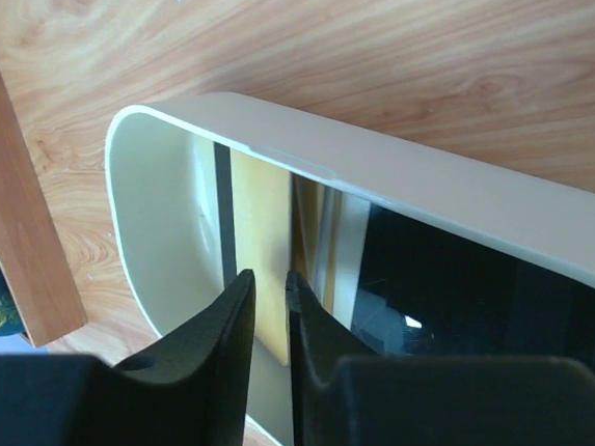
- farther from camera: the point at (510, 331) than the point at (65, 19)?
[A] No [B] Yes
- A
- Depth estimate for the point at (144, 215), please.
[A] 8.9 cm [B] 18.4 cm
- B
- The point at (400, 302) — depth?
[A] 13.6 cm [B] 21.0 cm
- A
